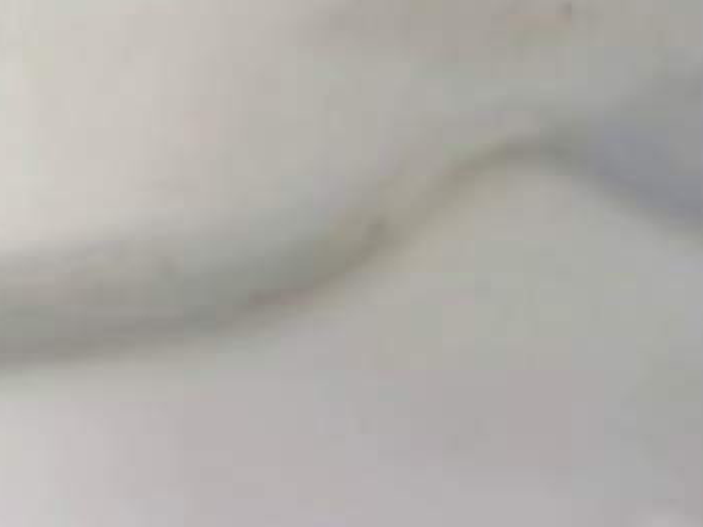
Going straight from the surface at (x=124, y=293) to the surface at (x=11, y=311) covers 0.010 metres.
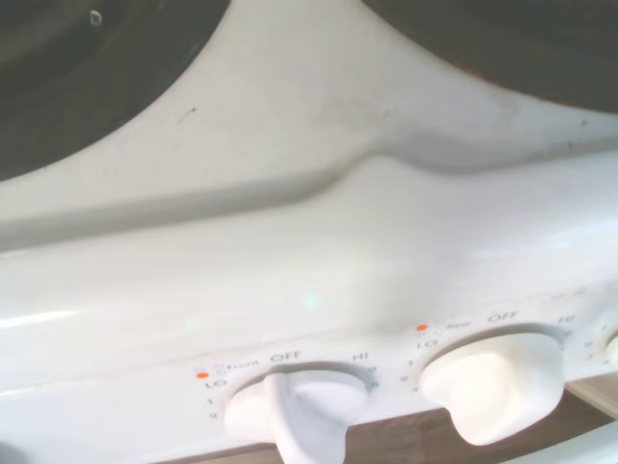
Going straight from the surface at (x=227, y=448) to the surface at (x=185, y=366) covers 0.077 metres.
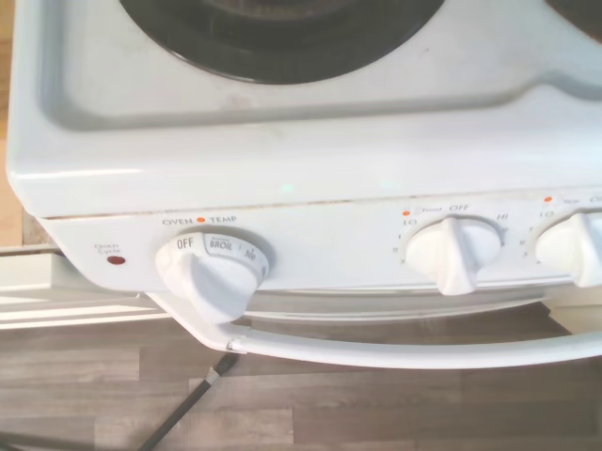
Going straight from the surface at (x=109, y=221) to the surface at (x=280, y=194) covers 0.088 metres.
